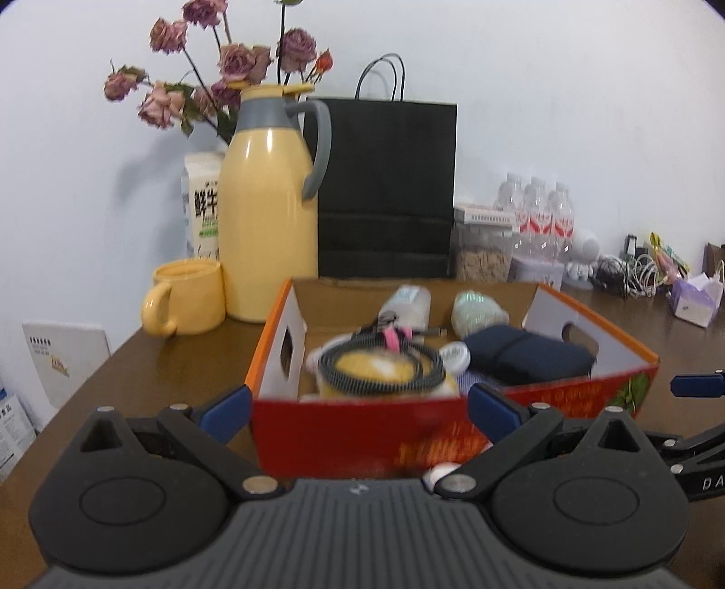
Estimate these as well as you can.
> How far away does the black paper bag @ (384,190) sit from the point where this was shot, in centimeters? A rough figure will do.
Around 53cm.
> Can you tell how far the spot at (466,138) is from the camera, in centimeters? A rough figure will do.
Around 60cm.
> Estimate how far from the lens the seed jar @ (482,259) is. I need it in centimeters. A rough figure will do.
Around 56cm.
> Find the depth of the yellow mug @ (185,296). I need it in centimeters. A rough figure will do.
Around 37cm.
